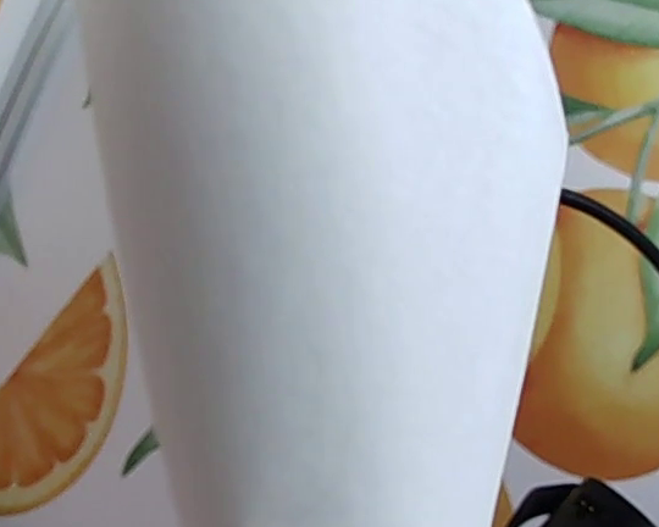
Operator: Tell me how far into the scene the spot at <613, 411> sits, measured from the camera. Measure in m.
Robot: approximately 0.676 meters
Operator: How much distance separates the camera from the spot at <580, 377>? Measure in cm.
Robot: approximately 68.4 centimeters
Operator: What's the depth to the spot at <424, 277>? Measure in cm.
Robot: approximately 5.1 centimeters
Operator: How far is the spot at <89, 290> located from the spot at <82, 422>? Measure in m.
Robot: approximately 0.132 meters
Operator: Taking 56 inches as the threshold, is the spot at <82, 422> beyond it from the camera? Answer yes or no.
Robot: no
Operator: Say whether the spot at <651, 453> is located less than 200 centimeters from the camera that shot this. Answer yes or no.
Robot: yes
